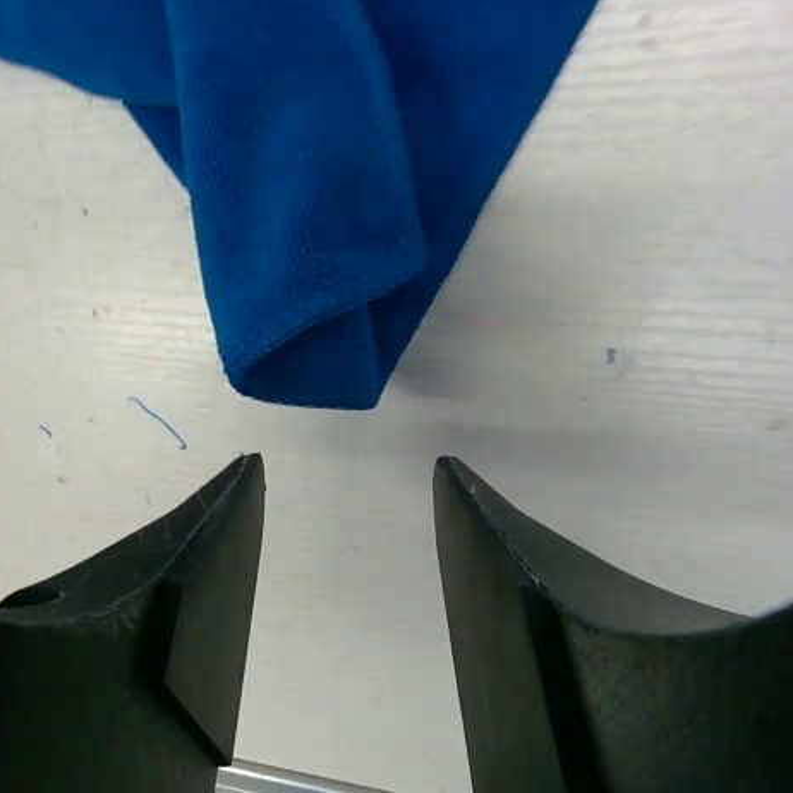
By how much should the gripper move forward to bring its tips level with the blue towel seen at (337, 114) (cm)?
Estimated 5.7 centimetres.
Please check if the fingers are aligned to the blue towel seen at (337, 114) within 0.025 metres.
no
